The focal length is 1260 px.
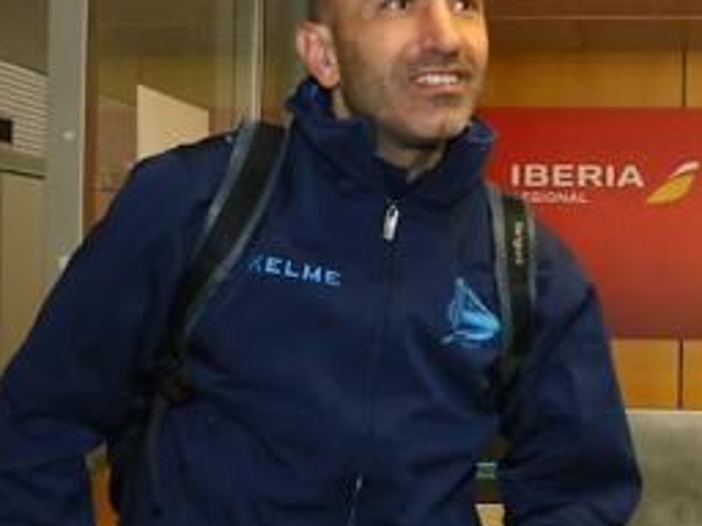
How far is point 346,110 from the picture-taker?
162 centimetres

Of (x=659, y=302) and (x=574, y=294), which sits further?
(x=659, y=302)

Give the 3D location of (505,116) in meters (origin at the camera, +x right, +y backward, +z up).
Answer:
(0.96, -7.78, 0.91)

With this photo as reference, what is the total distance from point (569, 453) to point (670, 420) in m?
5.42

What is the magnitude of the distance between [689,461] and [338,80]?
18.2 feet

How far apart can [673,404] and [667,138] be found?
1.67 metres

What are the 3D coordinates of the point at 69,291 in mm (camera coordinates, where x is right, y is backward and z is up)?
(-310, -1475, -32)

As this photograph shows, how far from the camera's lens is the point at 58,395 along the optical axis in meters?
1.48

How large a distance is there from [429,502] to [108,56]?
3.97m

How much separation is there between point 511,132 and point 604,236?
88 cm

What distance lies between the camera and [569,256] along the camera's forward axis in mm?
1648

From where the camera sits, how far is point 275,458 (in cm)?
142

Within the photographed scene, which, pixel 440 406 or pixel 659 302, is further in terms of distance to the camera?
pixel 659 302

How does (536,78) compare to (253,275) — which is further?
(536,78)

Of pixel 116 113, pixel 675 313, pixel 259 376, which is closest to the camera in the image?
pixel 259 376

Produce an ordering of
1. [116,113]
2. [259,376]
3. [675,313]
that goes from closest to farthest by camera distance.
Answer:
[259,376] < [116,113] < [675,313]

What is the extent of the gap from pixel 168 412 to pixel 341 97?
445 mm

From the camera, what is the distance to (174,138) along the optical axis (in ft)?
17.7

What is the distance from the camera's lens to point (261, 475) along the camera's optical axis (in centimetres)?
142

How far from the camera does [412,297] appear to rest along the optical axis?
4.78 ft

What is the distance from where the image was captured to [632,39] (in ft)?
25.2

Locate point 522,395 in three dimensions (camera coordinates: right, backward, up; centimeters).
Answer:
(21, -154, -16)

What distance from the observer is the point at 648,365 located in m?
7.73
